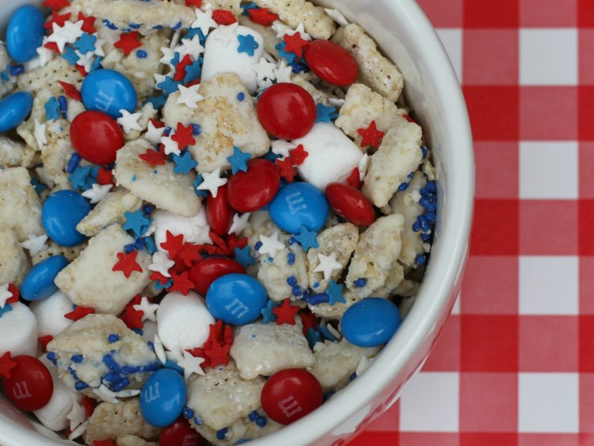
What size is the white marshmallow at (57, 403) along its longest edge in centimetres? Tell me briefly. Around 1.6 centimetres long.
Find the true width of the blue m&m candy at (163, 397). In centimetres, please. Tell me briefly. The blue m&m candy at (163, 397): about 1.3 centimetres.
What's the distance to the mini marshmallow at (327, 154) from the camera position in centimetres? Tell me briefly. That's 32.9 centimetres.
